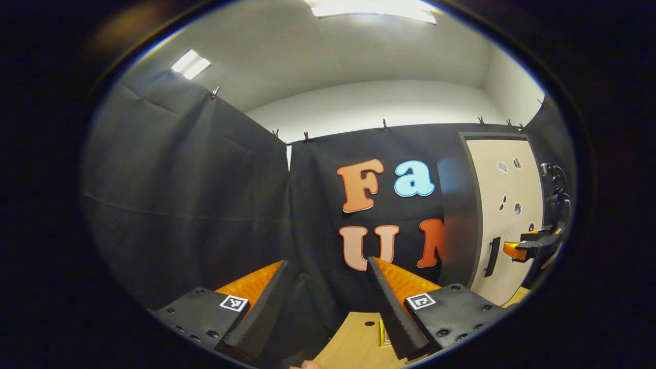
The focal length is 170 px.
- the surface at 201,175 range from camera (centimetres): 47
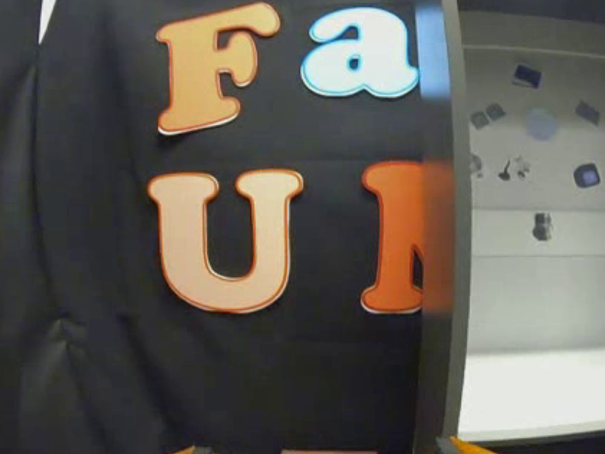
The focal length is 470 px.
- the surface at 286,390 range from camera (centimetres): 88
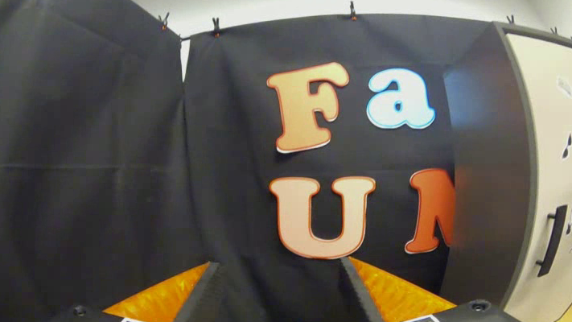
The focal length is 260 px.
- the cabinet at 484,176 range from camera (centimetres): 43
